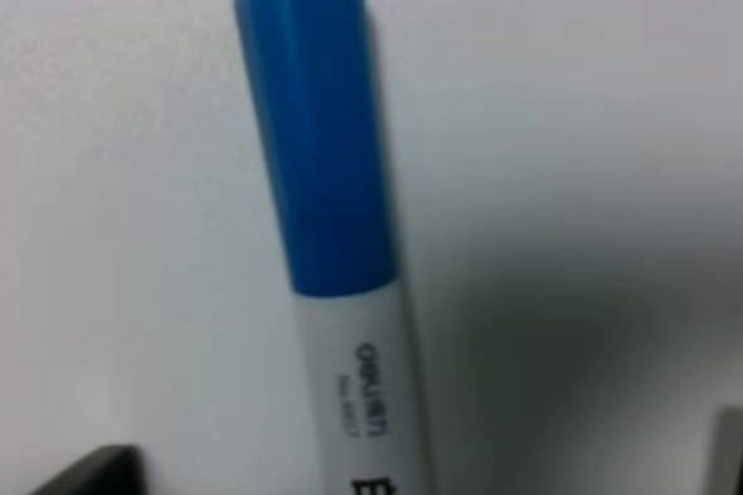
1. In the wrist camera image, does the gripper need to move up or down to point straight at the pen at column 306, row 53?
Up.
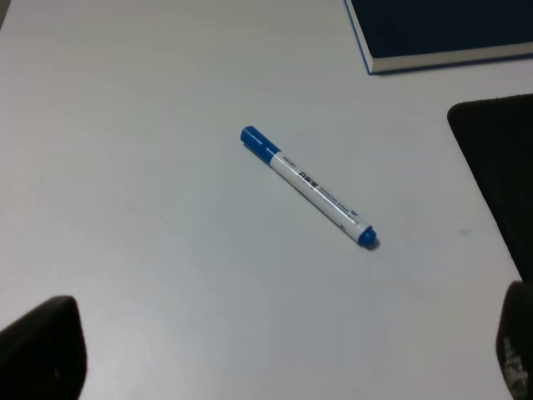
2. In the wrist camera image, does the gripper need to move up or down to point straight at the notebook at column 402, row 35?
Up.
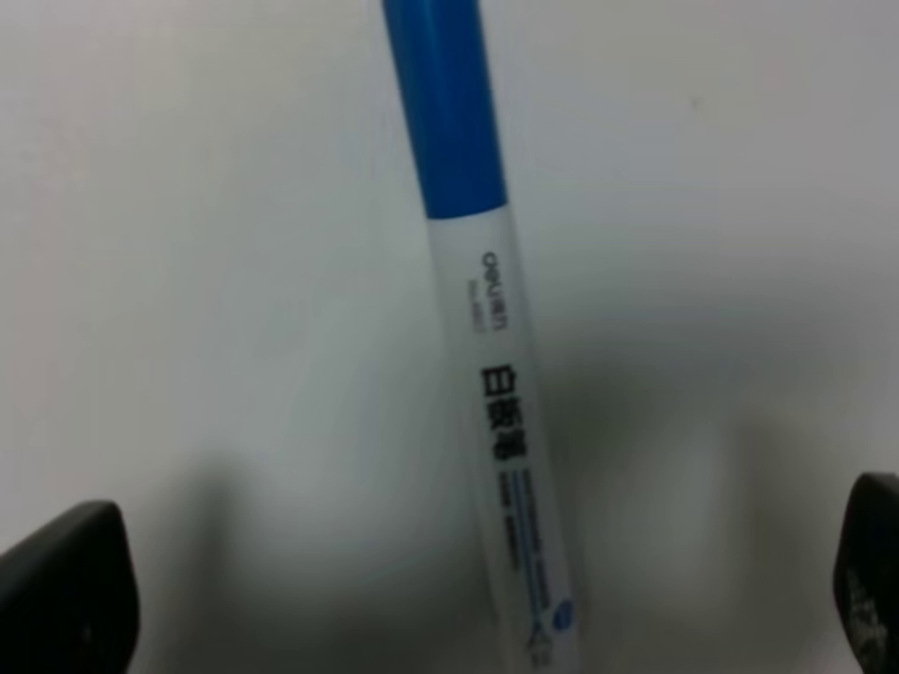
3. In the wrist camera image, does the gripper need to move up or down to point straight at the pen at column 436, row 34?
Up.
